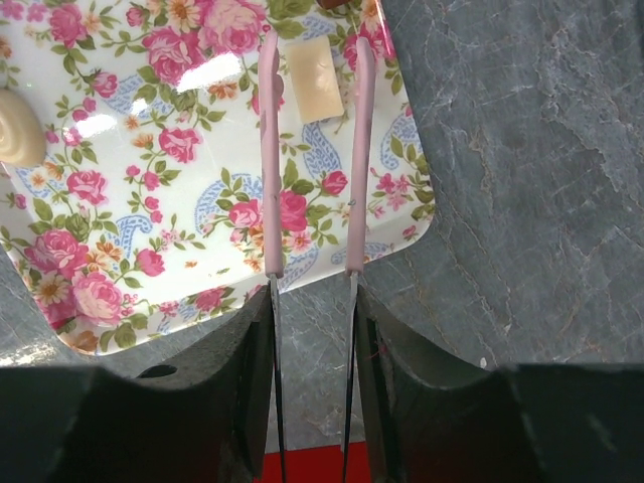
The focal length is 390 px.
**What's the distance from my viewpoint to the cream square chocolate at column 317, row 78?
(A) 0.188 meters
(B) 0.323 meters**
A

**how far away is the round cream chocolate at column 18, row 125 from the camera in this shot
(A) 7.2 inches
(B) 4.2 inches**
A

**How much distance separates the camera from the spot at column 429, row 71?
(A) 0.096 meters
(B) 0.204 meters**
B

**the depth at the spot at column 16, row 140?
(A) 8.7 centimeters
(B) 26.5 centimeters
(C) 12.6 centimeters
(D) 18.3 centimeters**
D

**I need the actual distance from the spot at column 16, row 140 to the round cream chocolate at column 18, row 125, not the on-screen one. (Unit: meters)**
0.007 meters

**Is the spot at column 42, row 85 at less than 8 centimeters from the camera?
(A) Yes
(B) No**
B

